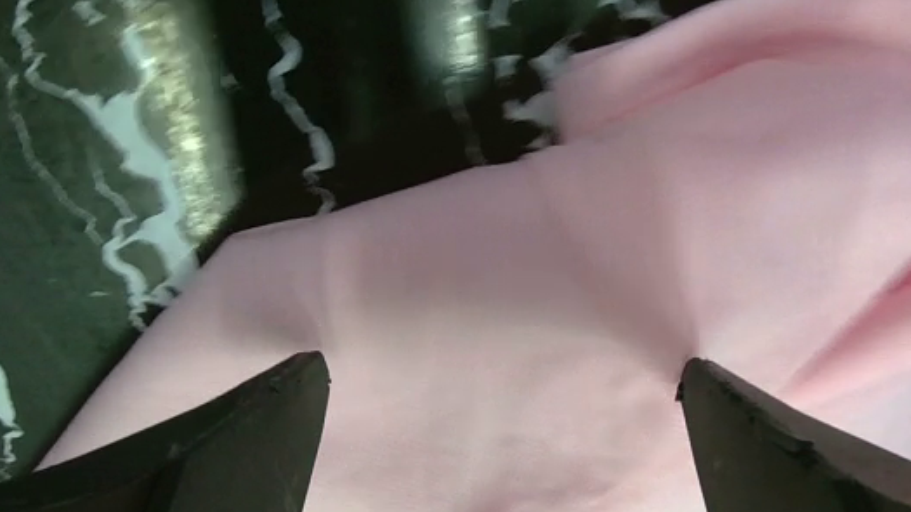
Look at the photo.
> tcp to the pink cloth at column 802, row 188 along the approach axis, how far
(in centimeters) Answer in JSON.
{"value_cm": 2.9}
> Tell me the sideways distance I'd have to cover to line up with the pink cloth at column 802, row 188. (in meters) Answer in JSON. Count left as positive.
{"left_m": -0.065}
